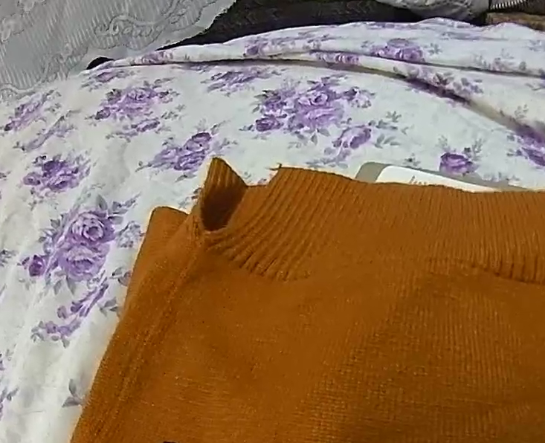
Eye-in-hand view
### Need the farther of point (95, 25) and the orange sweater @ (462, 392) from the camera. Reply in plain English.
The farther one is point (95, 25).

### Point (447, 36) — depth? Reply in plain English.
Approximately 30.1 centimeters.

### How far is point (161, 167) from where the picture was taken? Reply in plain English.
The depth is 27.1 centimeters.

### distance from camera to point (39, 409)? Reply in plain English.
About 14.4 centimeters from the camera.

### hey which is further back, point (82, 280) or point (295, 148)
Reply in plain English.
That would be point (295, 148).

### Distance of point (26, 233) from the lens? Reply in plain English.
It's 24.5 centimeters away.

### What's the as-the-crow-flies distance from point (447, 36) to the orange sweater @ (462, 392)? Reply in plain English.
About 28.1 centimeters apart.

